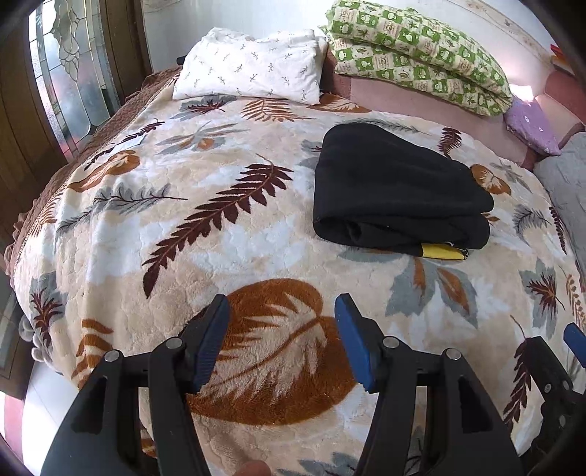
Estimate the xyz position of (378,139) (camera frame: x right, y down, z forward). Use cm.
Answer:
(10.7, -11.3, 21.8)

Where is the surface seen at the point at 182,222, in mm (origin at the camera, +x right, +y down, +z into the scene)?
(-104, -19, 218)

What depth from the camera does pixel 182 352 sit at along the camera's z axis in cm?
6.9

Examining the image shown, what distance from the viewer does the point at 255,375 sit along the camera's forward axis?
13.2 centimetres

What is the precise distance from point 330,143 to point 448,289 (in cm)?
20.4

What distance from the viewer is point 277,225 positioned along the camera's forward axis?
0.726 ft

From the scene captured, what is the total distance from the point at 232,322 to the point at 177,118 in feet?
1.657

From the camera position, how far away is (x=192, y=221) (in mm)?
219

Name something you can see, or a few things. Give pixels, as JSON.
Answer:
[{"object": "leaded-glass window", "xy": [69, 72]}]

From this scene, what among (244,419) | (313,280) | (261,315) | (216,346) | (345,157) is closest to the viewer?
(216,346)

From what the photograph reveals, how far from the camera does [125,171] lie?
291 mm

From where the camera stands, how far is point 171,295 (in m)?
0.163

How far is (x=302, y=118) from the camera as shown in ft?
1.343

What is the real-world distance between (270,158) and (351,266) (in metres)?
0.192

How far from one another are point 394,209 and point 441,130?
487mm

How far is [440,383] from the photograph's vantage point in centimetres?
5.1

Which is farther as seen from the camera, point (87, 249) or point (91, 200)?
point (91, 200)
